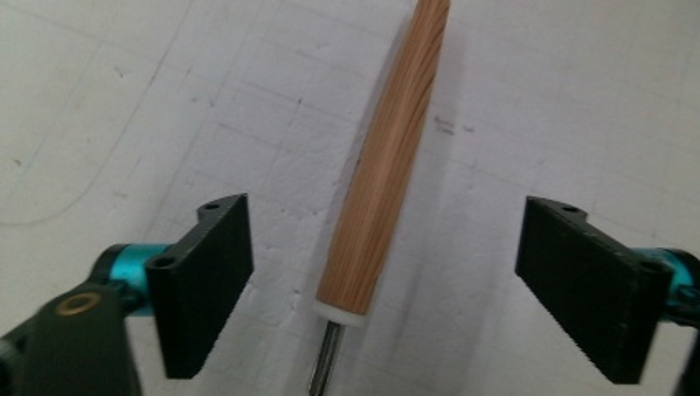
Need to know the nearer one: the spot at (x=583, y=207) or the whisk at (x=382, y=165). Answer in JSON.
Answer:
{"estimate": "whisk at (x=382, y=165)"}
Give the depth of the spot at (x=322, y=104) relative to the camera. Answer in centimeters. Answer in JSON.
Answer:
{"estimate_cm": 13.7}
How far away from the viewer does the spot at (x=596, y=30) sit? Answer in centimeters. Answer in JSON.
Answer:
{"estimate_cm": 15.1}
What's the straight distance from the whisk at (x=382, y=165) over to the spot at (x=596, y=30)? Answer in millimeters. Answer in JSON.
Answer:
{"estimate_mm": 120}
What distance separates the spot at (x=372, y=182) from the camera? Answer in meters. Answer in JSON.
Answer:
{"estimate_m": 0.109}
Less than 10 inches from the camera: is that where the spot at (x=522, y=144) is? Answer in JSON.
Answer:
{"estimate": true}
